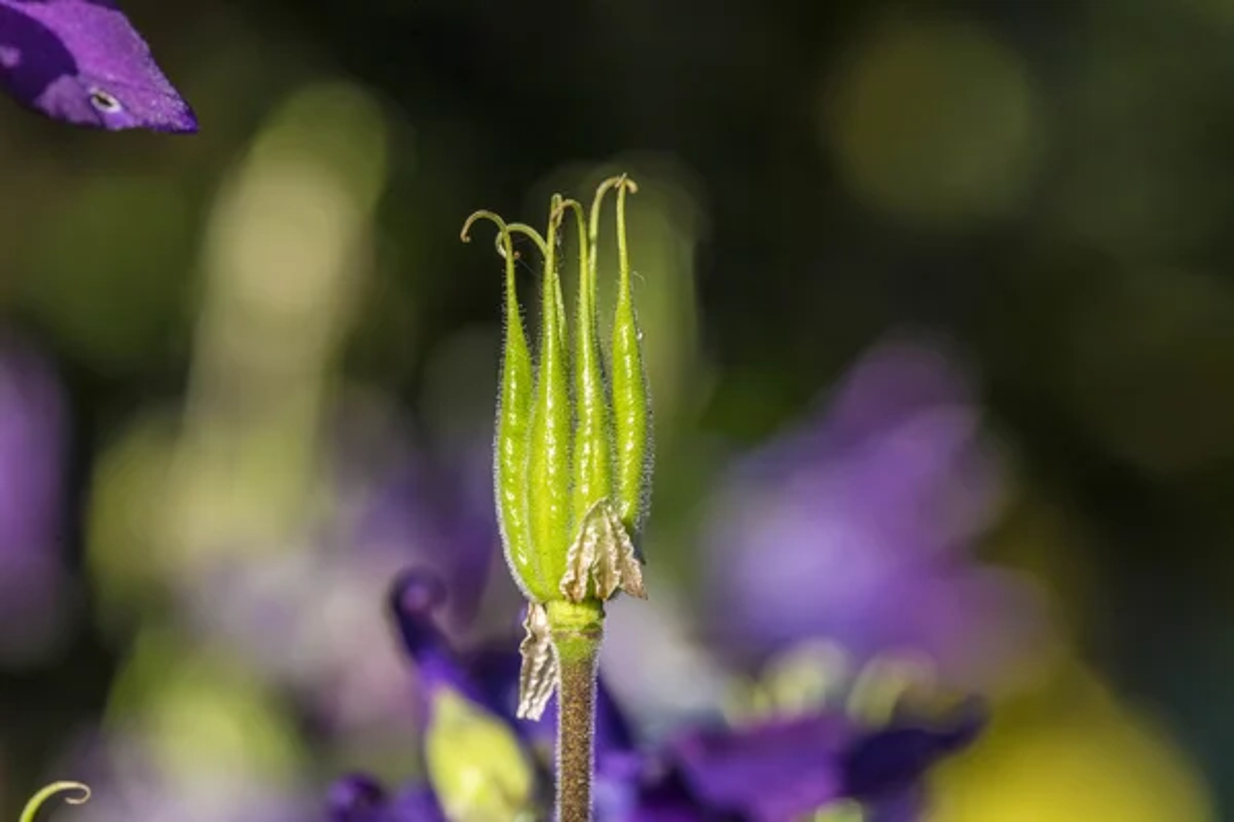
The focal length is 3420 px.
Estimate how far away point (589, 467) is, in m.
0.239
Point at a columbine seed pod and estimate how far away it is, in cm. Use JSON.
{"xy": [570, 444], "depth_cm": 24.0}
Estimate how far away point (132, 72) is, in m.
0.240
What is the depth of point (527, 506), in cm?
24.0
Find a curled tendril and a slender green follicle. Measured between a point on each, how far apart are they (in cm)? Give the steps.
Curled tendril: pixel (595, 212), depth: about 24.3 cm
Slender green follicle: pixel (513, 426), depth: about 24.2 cm
Offset across the image: about 1.6 cm
Depth offset = 24.3 - 24.2 = 0.1 cm
Straight-line distance = sqrt(offset across the image^2 + depth offset^2) = sqrt(1.6^2 + 0.1^2) = 1.6 cm
